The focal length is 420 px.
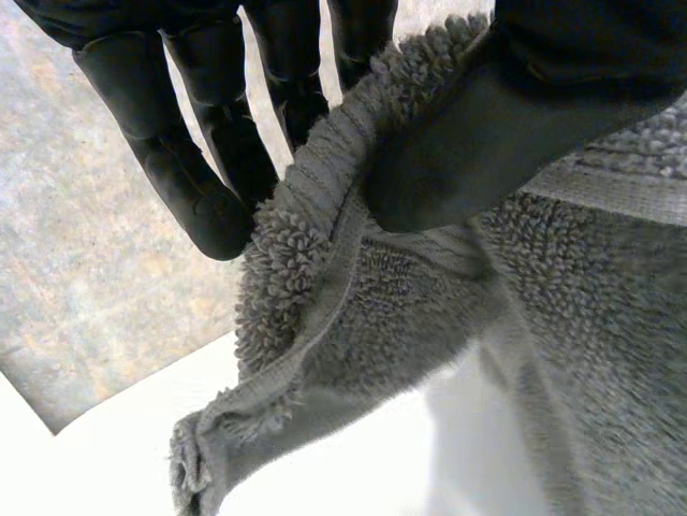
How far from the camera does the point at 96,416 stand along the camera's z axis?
608 millimetres

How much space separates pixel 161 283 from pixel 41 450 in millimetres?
277

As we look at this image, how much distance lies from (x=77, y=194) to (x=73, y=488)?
377 mm

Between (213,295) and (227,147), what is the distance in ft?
1.830

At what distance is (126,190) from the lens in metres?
0.604

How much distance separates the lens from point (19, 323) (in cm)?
60.0

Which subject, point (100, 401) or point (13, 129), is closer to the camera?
point (13, 129)

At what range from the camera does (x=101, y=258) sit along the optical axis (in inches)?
24.11

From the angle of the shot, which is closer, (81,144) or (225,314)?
(81,144)

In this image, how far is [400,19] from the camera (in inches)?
26.05

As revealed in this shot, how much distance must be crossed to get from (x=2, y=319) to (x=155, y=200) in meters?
0.271

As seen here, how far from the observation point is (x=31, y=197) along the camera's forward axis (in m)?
0.575

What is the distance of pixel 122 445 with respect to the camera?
0.500 m

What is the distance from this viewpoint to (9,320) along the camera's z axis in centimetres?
59.6

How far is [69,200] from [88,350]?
0.225m

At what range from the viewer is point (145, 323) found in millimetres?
645

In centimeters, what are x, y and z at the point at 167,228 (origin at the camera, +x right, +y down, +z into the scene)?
(-26.4, -4.9, 62.9)

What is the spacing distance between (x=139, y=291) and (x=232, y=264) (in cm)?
14.3

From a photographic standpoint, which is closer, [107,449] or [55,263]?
[107,449]

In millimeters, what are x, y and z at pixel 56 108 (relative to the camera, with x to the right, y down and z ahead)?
(-389, -207, 563)

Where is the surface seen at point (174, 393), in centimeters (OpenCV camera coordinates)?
(-22.9, 17.8, 56.4)
